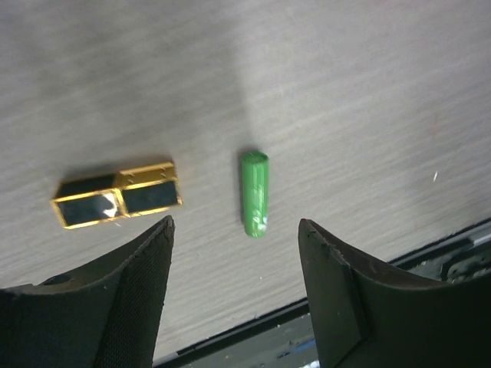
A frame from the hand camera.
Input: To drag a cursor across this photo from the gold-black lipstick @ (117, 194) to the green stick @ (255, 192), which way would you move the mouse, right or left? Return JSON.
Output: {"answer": "right"}
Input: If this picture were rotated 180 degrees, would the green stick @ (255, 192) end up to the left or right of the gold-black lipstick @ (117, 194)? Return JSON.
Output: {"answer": "left"}
